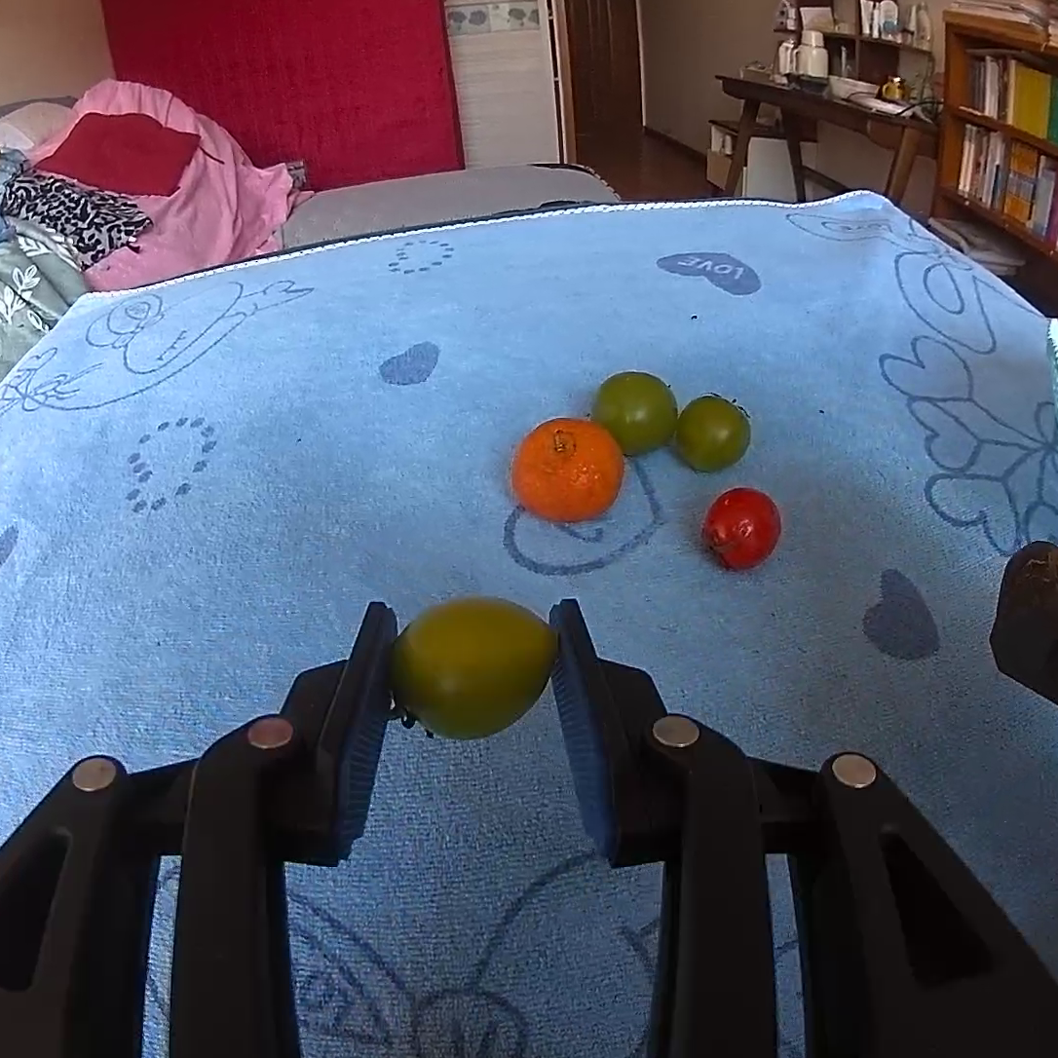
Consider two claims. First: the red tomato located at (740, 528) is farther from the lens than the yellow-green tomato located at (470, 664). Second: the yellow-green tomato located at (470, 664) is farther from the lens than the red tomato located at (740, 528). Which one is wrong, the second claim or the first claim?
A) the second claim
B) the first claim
A)
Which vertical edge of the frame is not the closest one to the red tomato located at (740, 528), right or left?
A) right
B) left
B)
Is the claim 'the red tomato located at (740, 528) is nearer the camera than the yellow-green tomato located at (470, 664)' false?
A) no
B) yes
B)
